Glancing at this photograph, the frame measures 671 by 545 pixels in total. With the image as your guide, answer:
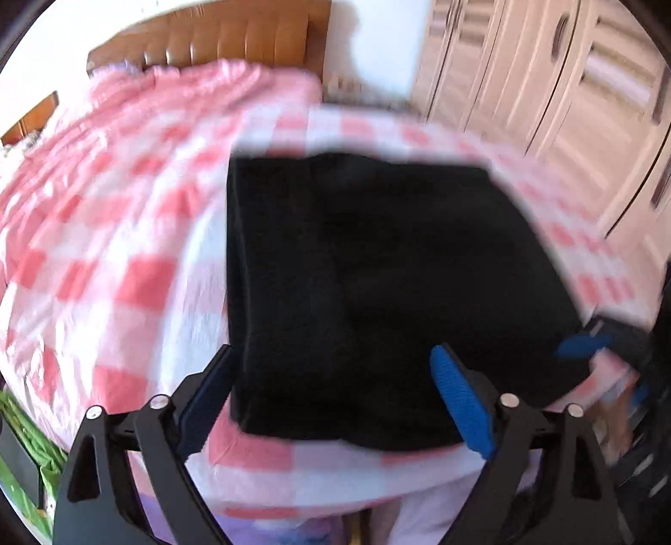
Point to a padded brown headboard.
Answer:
(218, 39)

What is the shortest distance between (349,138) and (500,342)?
1.173 ft

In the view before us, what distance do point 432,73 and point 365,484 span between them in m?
1.732

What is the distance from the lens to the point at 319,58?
1.203 metres

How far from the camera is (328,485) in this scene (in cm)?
12.4

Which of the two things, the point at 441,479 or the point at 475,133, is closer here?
the point at 441,479

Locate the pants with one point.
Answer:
[380, 295]

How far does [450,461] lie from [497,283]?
0.428ft

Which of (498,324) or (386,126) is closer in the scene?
(498,324)

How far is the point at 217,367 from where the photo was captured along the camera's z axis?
8.8cm

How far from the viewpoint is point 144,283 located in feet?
0.623

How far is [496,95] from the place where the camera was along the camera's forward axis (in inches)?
27.88

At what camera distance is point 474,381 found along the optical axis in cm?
7.4

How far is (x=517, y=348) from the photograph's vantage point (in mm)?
127

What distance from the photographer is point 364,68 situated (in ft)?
4.369

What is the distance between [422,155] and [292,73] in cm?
120.7

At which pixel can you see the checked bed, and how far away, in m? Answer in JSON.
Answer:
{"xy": [124, 252], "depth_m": 0.207}

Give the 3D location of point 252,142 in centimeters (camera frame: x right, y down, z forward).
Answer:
(-12.3, -19.3, 34.5)

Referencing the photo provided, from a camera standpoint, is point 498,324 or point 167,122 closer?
point 498,324

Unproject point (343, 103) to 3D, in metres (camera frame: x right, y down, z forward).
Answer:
(0.044, -0.915, 1.215)
